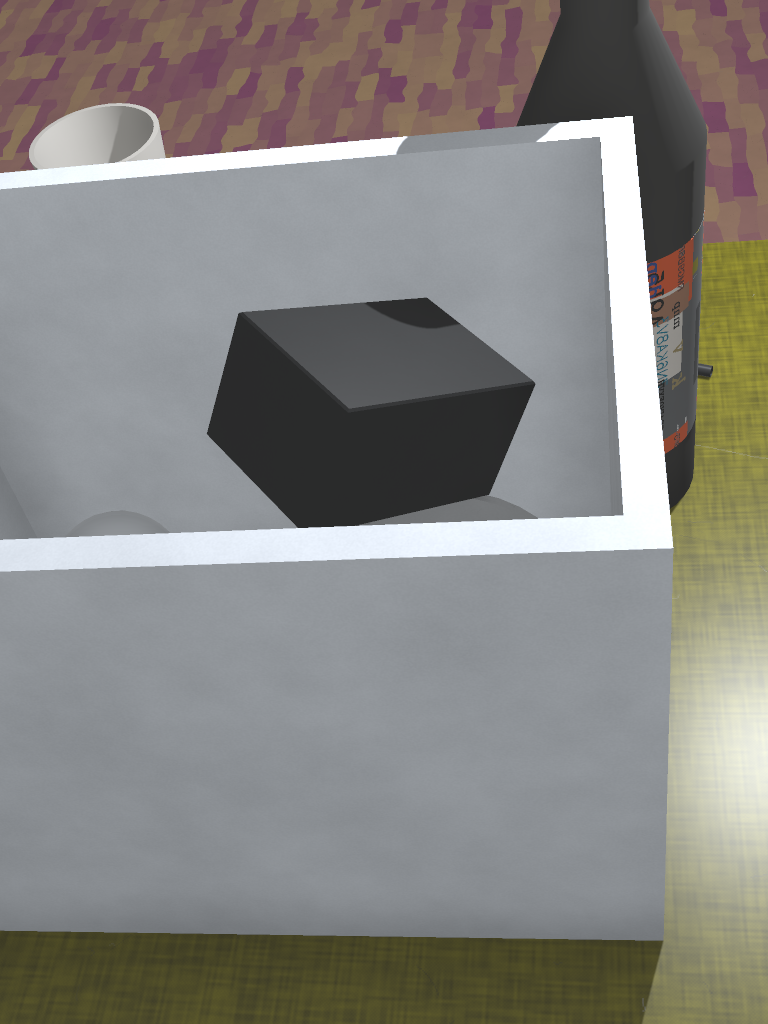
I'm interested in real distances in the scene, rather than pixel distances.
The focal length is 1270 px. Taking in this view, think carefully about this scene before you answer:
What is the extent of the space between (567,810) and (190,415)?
247 millimetres

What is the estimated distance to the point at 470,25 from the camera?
9.096ft

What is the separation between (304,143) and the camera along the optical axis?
2538 millimetres

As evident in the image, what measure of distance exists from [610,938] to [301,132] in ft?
7.576

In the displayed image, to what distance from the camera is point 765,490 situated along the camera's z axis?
60.8 centimetres

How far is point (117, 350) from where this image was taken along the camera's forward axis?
52.7cm

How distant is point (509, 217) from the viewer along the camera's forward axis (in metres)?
0.464

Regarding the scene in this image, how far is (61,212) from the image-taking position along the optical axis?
47.8 cm

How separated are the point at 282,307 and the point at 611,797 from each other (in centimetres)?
23.0

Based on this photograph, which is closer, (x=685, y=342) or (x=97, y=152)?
(x=685, y=342)

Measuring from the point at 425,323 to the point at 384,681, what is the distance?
14.4 centimetres

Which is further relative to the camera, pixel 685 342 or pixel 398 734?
pixel 685 342

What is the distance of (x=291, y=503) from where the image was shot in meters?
0.407

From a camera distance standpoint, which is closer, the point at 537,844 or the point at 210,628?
the point at 210,628

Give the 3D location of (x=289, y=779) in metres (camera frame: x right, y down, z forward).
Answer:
(-0.030, 0.085, 0.403)

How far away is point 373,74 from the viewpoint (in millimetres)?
2688

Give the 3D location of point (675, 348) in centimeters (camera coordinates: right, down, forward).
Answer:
(12.4, -6.9, 53.7)
